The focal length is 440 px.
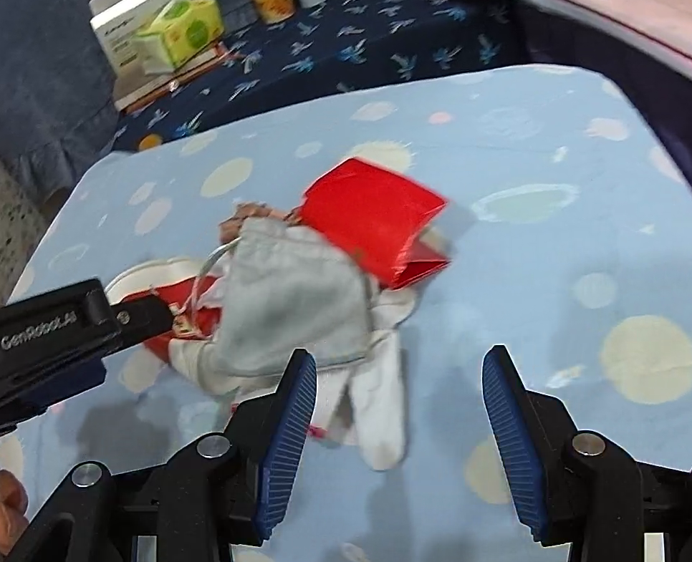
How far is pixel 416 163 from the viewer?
32.5 cm

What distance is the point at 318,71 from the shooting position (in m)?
0.596

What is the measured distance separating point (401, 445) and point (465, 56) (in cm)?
67.4

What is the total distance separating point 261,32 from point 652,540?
0.928 metres

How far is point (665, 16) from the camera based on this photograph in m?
0.309

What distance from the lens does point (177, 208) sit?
385 mm

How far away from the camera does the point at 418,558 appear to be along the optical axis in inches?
6.50

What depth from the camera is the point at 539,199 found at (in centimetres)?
26.9

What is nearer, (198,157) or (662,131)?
(198,157)

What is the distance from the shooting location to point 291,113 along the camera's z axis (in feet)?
1.428

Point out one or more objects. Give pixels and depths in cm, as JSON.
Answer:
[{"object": "folded red paper", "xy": [375, 217], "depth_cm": 24.0}, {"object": "table", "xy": [647, 213], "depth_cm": 23.4}, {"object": "grey pouch", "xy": [293, 299], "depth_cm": 22.1}]

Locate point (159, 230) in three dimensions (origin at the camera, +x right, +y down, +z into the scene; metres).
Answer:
(-0.169, -0.043, 0.375)

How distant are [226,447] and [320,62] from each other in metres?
0.616

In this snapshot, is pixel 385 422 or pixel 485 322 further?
pixel 485 322

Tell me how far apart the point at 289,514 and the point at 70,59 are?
93.1 centimetres

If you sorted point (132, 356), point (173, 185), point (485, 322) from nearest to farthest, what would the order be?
point (485, 322)
point (132, 356)
point (173, 185)

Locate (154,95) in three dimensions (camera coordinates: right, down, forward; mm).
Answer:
(-352, -321, 693)

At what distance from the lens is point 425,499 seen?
18.2 cm
